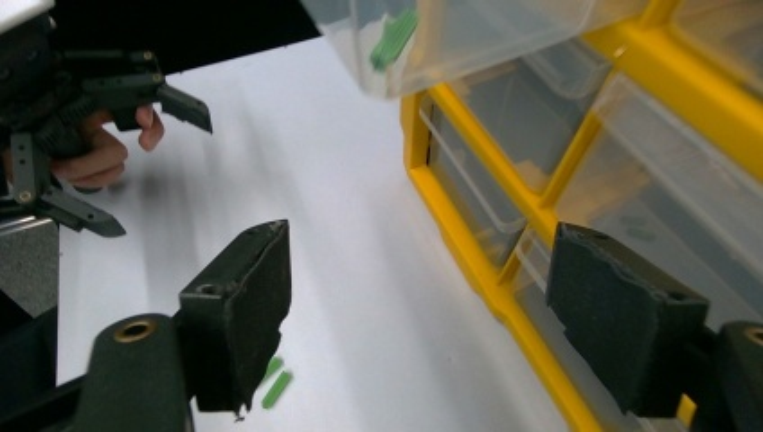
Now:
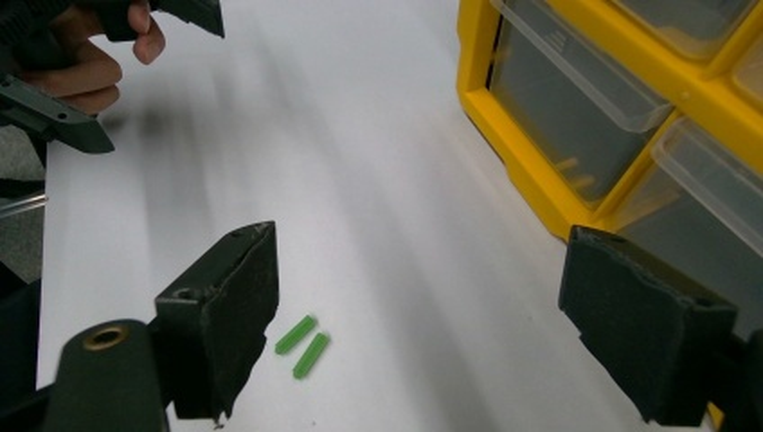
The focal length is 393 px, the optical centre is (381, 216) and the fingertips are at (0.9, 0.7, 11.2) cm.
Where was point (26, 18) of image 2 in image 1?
[59, 130]
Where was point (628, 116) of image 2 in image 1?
[502, 222]
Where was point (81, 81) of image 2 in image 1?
[95, 164]
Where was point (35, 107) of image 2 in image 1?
[70, 209]
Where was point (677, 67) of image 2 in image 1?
[526, 196]
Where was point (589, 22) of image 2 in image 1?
[478, 150]
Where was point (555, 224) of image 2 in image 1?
[473, 281]
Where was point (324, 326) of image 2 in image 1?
[287, 365]
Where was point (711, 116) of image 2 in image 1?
[544, 234]
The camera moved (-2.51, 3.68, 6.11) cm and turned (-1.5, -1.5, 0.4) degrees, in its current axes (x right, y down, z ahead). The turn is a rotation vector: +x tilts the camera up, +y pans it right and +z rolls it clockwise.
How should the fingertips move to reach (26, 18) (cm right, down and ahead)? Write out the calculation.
Match in image 1: (59, 130)
Lens distortion: small
With the camera's turn undone = (59, 130) rotated by (1.5, 1.5, -0.4) degrees = (73, 123)
Parallax in y = 123 - 18 = 105 px
Pixels from centre = 123 - 216 = -93 px
Depth = (focal length × move down - pixels from centre × move ahead) / parallax = (393 × 3.68 - (-93) × 6.11) / 105 = (1446.24 - (-568.23)) / 105 = 2014.47 / 105 = 19.2 cm
Right of the camera ≈ -17.5 cm
Down from the camera ≈ -9.7 cm
Offset = (right, down, depth) - fingertips = (-17.5, -9.7, 19.2) - (0.9, 0.7, 11.2) = (-18.4, -10.4, 8.0) cm
Is that point where the fingertips would close? no
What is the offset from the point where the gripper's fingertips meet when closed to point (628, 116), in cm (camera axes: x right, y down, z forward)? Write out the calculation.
Match in image 1: (502, 222)
Lens distortion: small
With the camera's turn undone = (502, 222) rotated by (1.5, 1.5, -0.4) degrees = (513, 211)
Parallax in x = 513 - 628 = -115 px
Pixels from centre = 513 - 381 = 132 px
Depth = (focal length × move right - pixels from centre × move ahead) / parallax = (393 × (-2.51) - 132 × 6.11) / (-115) = (-986.43 - 806.52) / (-115) = -1792.95 / (-115) = 15.6 cm
Right of the camera = (x - centre x) × depth / focal length = (628 - 381) × 15.6 / 393 = 9.8 cm
Down from the camera = (y - centre y) × depth / focal length = (116 - 216) × 15.6 / 393 = -4.0 cm
Offset = (right, down, depth) - fingertips = (9.8, -4.0, 15.6) - (0.9, 0.7, 11.2) = (8.9, -4.7, 4.4) cm
Is that point where the fingertips would close? no
